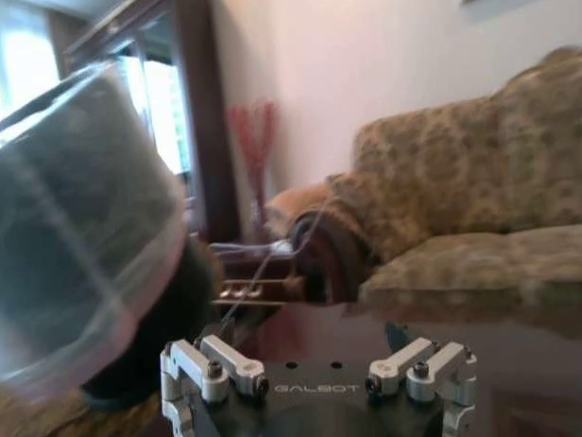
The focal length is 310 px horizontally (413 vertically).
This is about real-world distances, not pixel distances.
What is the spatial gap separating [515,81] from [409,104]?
550 mm

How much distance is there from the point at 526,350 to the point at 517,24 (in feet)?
5.484

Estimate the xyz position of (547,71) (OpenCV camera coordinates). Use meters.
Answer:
(1.189, -0.511, 1.424)

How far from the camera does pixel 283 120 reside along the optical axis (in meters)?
2.397

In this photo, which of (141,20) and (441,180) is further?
(141,20)

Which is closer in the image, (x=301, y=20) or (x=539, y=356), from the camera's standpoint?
(x=539, y=356)

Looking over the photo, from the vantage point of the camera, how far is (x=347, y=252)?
1272mm

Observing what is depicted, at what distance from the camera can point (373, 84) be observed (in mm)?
2024

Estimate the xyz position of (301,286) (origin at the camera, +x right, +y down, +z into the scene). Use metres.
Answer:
(0.050, 0.234, 1.415)

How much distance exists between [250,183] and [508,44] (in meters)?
1.704

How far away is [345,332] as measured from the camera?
67.1 cm

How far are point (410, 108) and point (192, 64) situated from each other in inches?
63.17

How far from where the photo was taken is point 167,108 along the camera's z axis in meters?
2.466

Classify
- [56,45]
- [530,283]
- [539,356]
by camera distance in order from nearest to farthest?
[539,356] → [530,283] → [56,45]

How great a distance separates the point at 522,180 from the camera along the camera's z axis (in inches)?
55.30

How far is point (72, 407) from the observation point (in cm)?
74.4

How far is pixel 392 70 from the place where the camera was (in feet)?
6.422

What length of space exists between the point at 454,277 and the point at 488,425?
2.462ft

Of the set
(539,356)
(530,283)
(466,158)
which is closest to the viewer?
(539,356)

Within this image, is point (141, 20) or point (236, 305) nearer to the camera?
point (236, 305)

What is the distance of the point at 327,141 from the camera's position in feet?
7.313

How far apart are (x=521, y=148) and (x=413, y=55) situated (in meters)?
0.754

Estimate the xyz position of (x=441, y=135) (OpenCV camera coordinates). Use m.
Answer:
(0.780, -0.320, 1.590)
